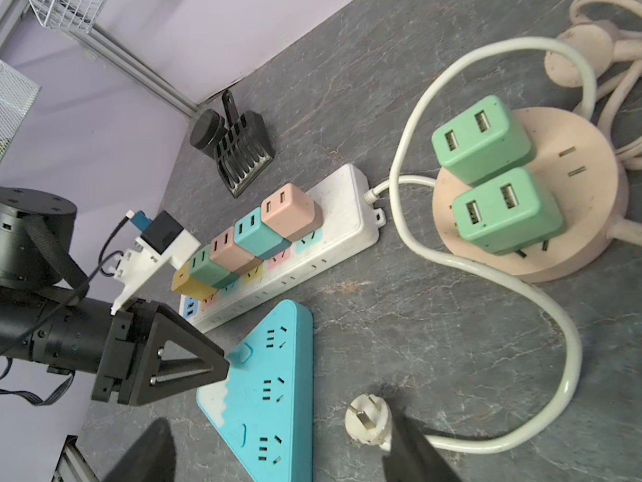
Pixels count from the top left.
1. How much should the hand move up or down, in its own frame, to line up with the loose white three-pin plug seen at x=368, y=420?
Down by 4.6 in.
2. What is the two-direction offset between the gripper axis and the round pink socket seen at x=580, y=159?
Right by 6.6 in, up by 1.4 in.
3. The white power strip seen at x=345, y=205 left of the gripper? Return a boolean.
False
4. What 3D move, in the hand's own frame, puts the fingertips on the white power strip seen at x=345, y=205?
Right by 2.4 in, down by 1.2 in, forward by 9.6 in.
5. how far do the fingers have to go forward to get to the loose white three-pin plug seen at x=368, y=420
4.0 in.
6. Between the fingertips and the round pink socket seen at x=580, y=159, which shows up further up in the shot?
The round pink socket seen at x=580, y=159.
